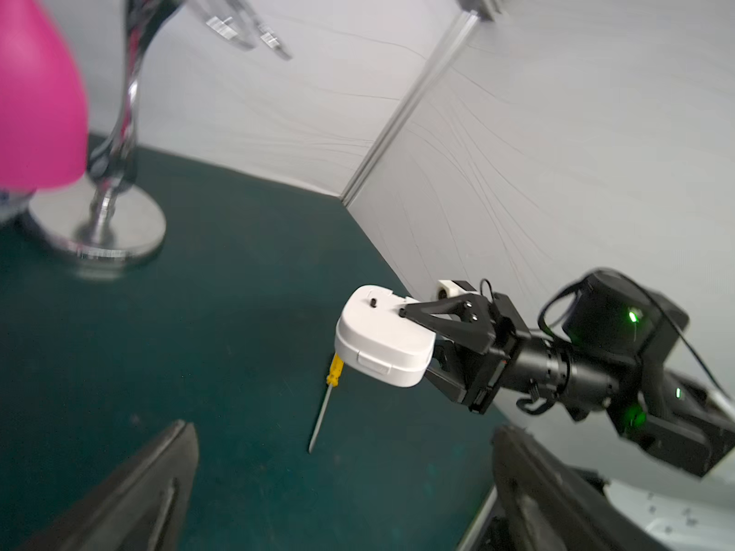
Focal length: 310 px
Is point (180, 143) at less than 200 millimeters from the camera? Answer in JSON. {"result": false}
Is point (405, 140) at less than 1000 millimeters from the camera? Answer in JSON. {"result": true}
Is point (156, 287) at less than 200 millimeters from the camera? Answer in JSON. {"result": false}
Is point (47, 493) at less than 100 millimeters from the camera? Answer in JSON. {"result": false}
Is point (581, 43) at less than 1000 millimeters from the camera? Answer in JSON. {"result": true}
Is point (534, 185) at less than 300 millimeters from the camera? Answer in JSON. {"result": false}
